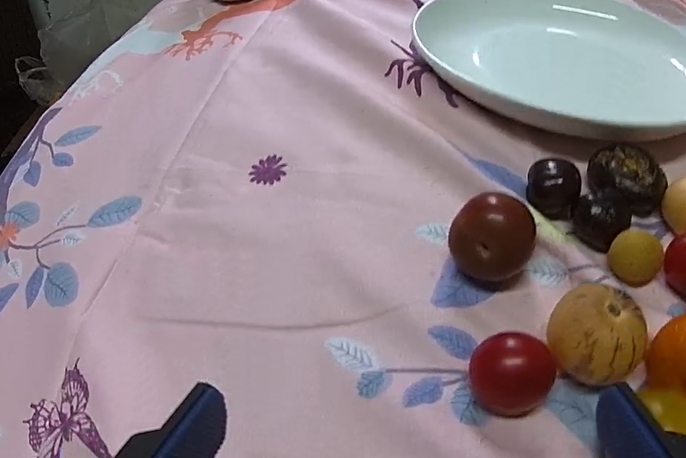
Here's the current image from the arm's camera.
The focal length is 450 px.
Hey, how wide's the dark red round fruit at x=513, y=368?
3.3 centimetres
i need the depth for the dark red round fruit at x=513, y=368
15.8 centimetres
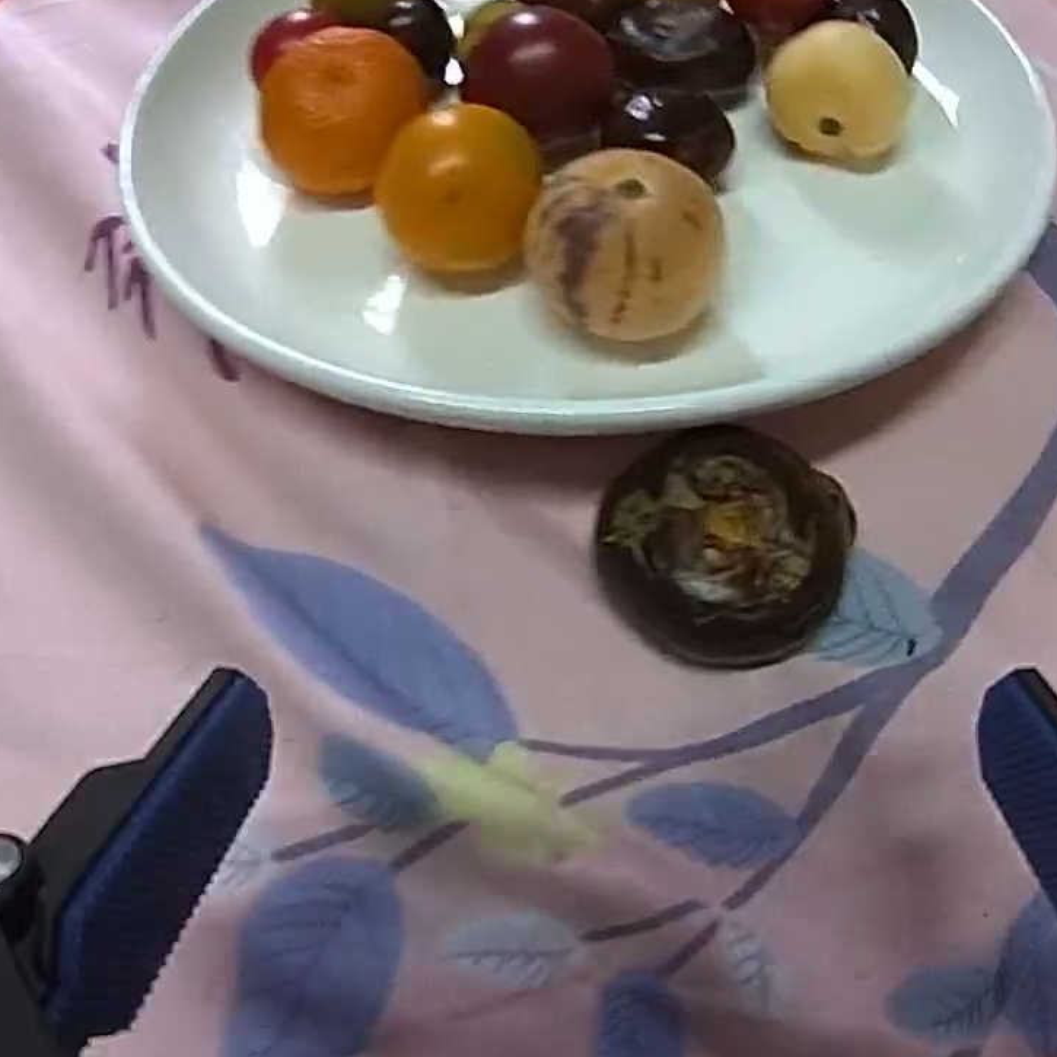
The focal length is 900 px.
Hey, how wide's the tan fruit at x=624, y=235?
4.0 centimetres
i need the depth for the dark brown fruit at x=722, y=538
15.3 centimetres
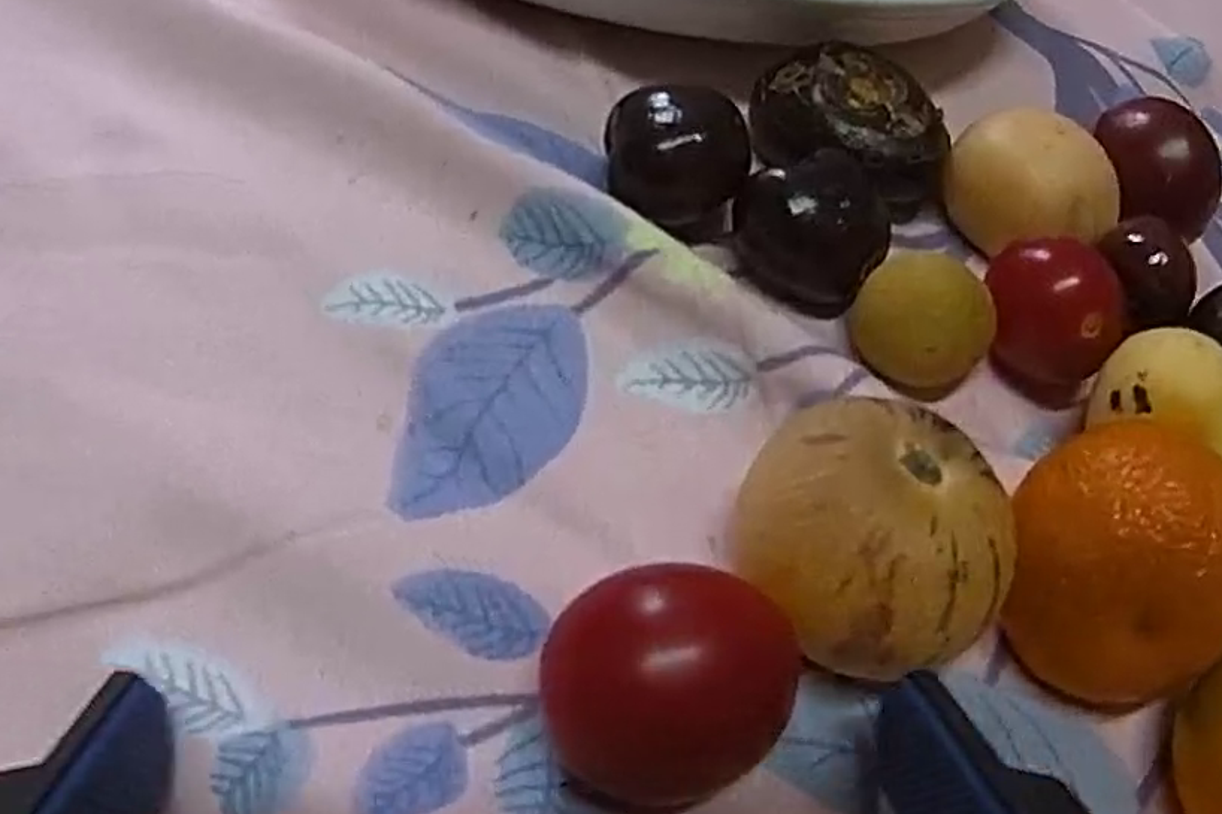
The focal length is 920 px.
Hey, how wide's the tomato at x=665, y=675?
3.3 centimetres
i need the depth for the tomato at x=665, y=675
10.4 centimetres
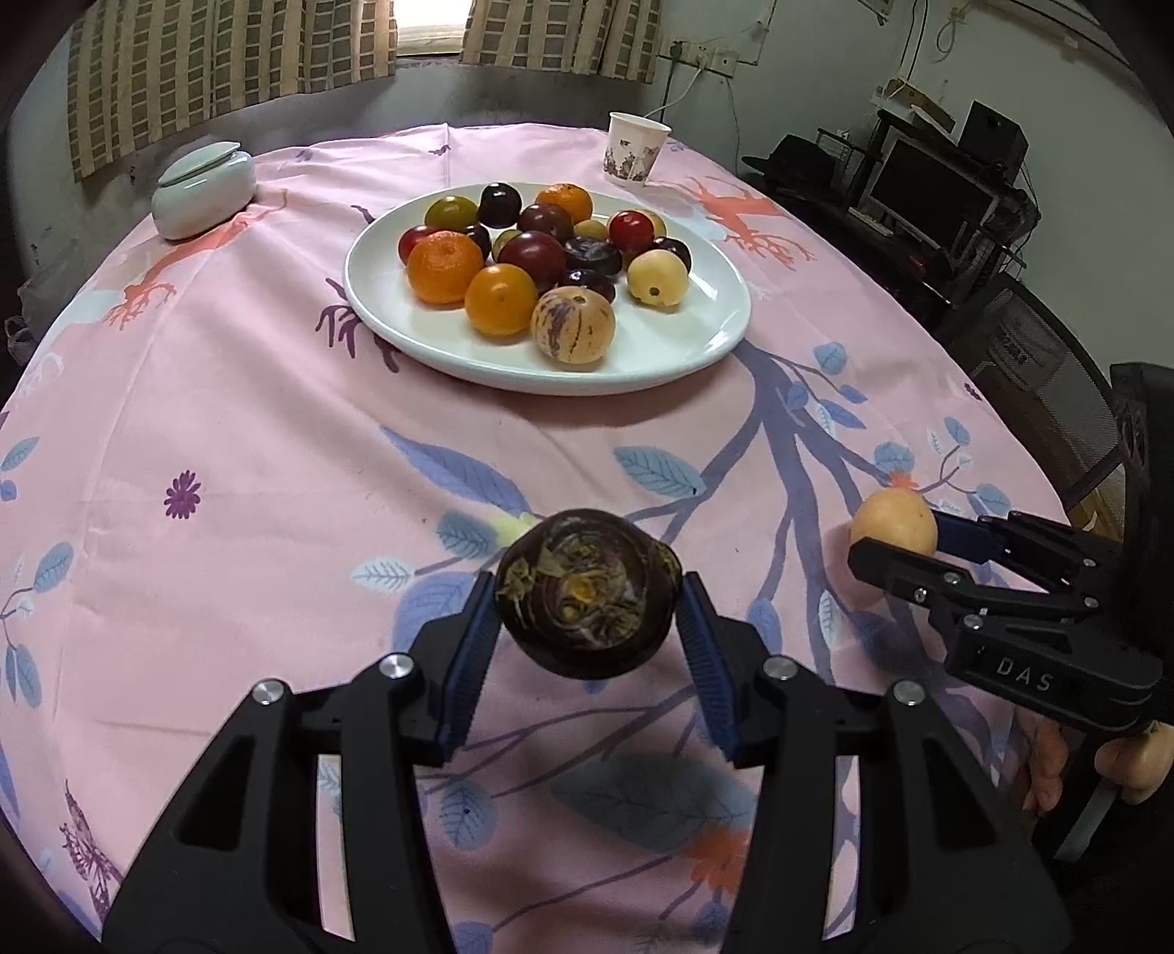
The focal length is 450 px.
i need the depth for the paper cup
39.9 centimetres
